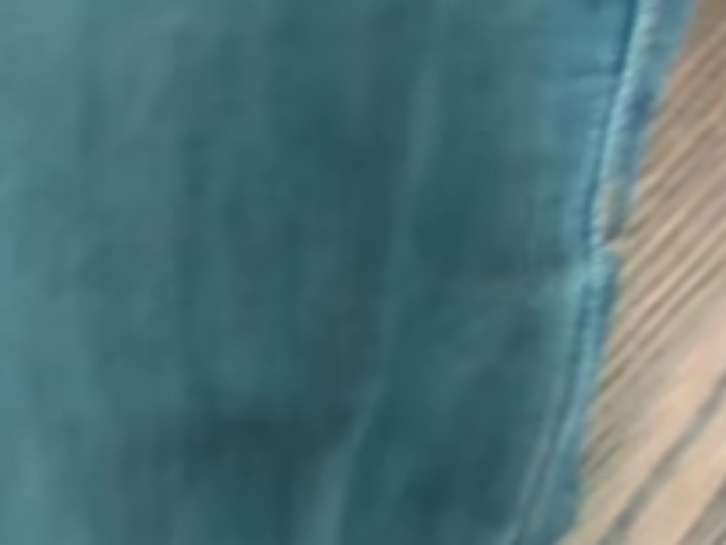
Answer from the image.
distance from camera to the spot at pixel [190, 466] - 201 millimetres.
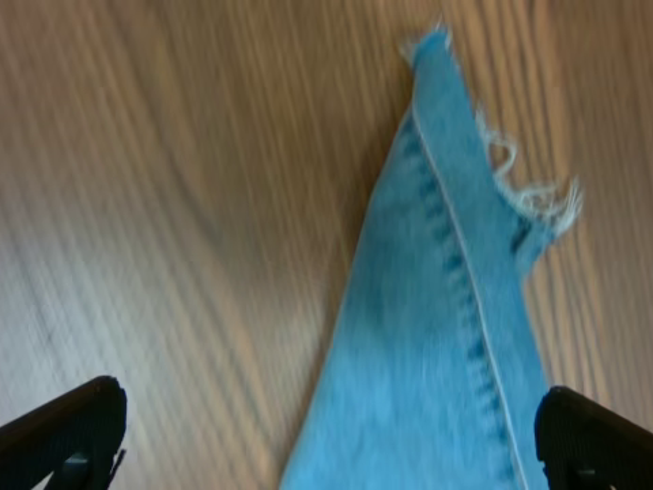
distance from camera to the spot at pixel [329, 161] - 194 millimetres.
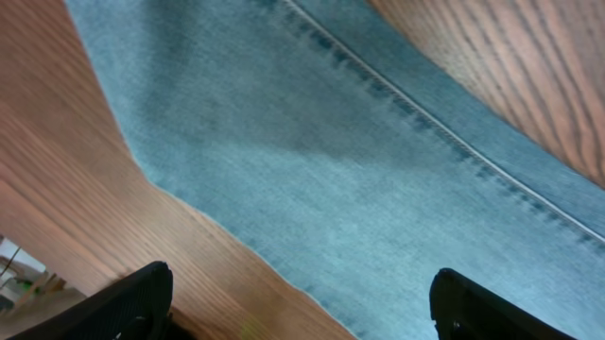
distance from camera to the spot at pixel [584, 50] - 141 millimetres.
